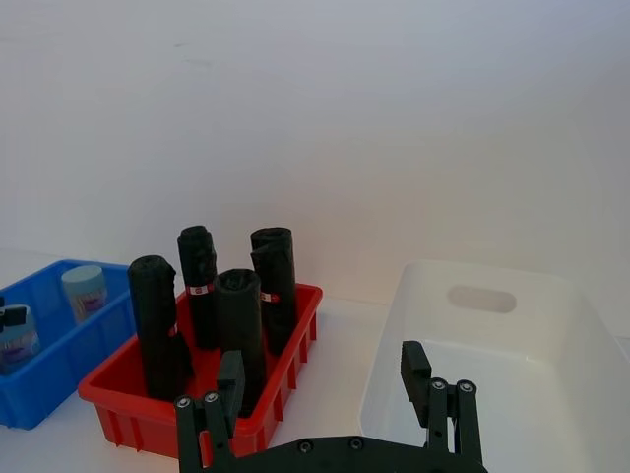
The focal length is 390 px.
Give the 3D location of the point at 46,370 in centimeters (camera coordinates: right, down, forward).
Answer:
(-27.3, 13.6, 39.3)

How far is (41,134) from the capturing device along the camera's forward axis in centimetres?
67.1

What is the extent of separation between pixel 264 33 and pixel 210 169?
213 mm

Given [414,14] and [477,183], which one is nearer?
[414,14]

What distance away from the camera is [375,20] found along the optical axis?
18.21 inches

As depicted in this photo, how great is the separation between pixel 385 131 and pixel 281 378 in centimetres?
33.2

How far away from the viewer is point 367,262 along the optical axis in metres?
0.589

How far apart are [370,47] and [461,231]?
266mm

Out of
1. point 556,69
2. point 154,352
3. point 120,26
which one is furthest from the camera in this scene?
point 120,26

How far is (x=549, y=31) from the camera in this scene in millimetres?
417

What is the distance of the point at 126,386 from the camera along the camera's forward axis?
39.6cm

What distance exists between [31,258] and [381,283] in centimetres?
68.0

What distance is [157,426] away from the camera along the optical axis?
0.343 m

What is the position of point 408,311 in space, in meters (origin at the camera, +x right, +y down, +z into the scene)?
(0.119, 0.094, 0.488)

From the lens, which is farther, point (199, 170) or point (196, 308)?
point (199, 170)

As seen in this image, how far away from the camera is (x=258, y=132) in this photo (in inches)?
22.04

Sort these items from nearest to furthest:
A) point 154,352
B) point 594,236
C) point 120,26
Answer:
point 154,352 → point 594,236 → point 120,26

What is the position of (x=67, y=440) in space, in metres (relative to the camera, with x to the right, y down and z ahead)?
(-0.243, 0.201, 0.379)

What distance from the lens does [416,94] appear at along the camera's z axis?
1.575 ft

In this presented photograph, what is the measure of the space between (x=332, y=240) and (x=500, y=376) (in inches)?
11.22

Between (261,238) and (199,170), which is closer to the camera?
(261,238)

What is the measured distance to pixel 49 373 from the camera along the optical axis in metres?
0.399

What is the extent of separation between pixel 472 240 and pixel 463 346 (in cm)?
14.2
